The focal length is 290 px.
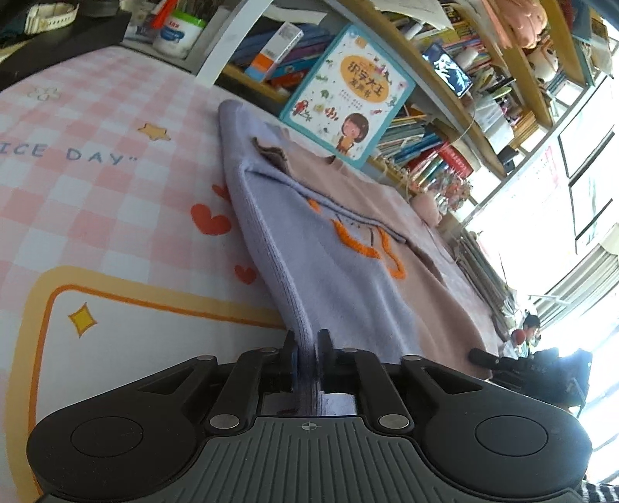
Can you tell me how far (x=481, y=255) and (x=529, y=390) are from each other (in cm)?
54.1

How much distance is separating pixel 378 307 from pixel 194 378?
16.8cm

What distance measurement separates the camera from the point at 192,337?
0.14 m

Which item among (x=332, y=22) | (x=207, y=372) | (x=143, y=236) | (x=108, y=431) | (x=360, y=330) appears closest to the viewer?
(x=108, y=431)

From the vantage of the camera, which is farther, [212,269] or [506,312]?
[506,312]

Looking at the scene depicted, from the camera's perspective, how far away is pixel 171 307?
0.14 m

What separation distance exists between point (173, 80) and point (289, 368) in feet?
1.55

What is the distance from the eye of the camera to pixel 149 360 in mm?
112

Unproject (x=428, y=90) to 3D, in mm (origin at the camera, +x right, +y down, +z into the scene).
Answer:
(334, -500, 659)

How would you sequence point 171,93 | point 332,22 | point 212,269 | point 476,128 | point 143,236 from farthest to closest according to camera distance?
1. point 476,128
2. point 332,22
3. point 171,93
4. point 212,269
5. point 143,236

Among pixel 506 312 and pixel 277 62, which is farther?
pixel 506 312

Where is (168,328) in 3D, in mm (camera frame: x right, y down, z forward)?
(-70, 31, 130)

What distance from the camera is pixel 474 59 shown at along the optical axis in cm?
55.5

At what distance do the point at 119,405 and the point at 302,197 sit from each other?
0.855 feet

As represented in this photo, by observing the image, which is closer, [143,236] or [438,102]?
[143,236]

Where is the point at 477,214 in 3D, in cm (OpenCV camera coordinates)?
(60.0, -19.1, 90.8)

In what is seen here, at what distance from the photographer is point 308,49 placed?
0.52 meters

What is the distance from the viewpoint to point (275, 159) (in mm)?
314

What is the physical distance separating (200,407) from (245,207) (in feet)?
0.51

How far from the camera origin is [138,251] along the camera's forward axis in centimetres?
14.5

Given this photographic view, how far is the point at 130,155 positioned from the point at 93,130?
49 mm

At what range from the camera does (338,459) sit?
4.8 cm

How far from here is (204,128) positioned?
302 millimetres
